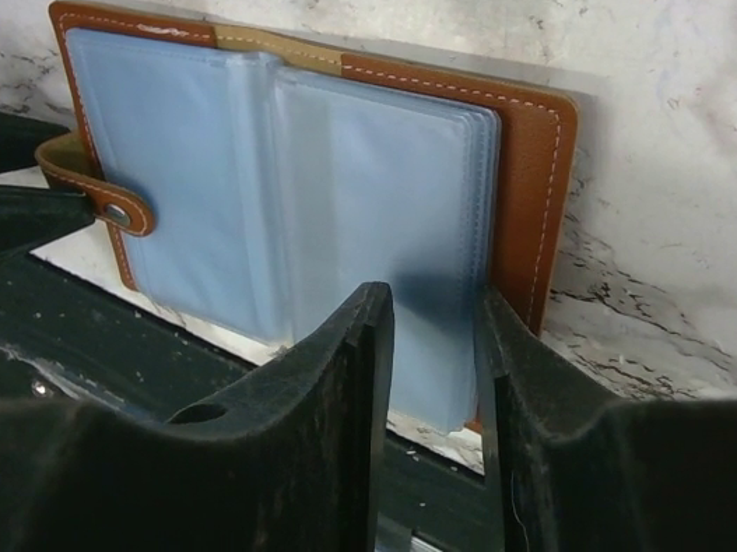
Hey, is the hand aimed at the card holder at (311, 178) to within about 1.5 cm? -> No
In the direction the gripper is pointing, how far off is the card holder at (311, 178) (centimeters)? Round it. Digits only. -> 3
